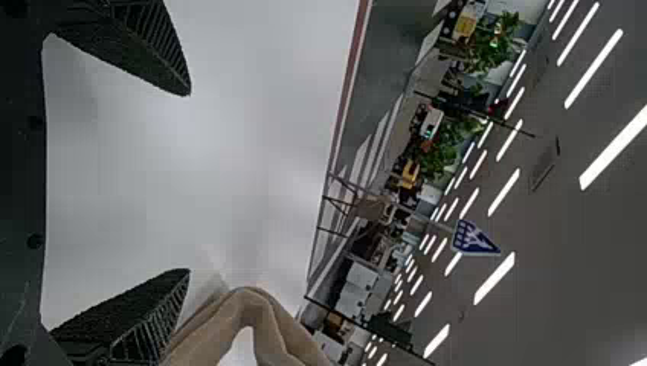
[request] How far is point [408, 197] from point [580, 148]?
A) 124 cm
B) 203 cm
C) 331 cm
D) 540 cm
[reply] D
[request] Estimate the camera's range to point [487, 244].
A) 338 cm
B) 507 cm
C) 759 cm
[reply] A
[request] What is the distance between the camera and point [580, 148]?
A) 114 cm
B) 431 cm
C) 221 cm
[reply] B
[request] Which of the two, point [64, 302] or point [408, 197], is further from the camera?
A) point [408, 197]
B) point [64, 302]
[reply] A
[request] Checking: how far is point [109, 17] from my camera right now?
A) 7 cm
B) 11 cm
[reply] B
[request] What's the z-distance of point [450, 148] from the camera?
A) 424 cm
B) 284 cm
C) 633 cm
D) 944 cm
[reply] D
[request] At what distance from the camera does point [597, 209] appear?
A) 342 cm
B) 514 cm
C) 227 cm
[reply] A
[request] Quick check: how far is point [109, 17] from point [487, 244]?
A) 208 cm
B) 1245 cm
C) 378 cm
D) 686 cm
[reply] C
